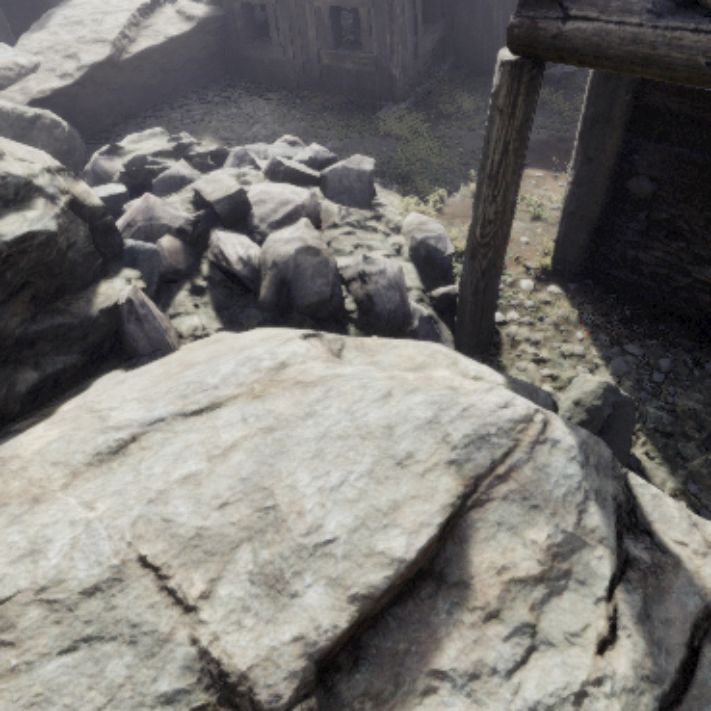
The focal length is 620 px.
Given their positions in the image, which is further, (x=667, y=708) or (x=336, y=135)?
(x=336, y=135)

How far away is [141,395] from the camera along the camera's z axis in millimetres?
5648

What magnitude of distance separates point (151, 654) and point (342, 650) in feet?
3.86

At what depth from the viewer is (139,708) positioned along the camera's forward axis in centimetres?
388

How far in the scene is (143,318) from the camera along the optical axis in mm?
6733

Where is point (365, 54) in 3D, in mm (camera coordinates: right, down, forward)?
(191, -6135, 11819)

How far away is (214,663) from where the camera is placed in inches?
156

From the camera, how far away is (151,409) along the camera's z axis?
5.34 metres

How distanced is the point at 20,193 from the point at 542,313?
6.22m

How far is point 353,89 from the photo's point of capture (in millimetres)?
12594

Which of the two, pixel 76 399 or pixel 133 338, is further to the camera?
pixel 133 338

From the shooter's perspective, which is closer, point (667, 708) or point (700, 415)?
point (667, 708)

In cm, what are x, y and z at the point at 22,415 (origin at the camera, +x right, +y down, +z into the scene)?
(-330, 56, 603)

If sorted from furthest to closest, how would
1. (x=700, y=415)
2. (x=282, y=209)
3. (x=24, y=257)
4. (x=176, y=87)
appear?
1. (x=176, y=87)
2. (x=282, y=209)
3. (x=700, y=415)
4. (x=24, y=257)

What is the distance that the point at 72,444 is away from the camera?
518 cm

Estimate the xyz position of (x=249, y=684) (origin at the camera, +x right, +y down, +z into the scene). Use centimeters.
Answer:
(-64, 189, 388)

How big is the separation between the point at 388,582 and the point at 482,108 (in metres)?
10.6

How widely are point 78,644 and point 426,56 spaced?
39.9 ft

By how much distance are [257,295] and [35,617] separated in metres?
4.19

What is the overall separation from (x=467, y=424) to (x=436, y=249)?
12.8 feet

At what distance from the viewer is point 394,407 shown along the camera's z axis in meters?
4.92

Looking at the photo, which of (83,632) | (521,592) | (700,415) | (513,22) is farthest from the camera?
(700,415)

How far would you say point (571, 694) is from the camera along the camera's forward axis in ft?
13.4
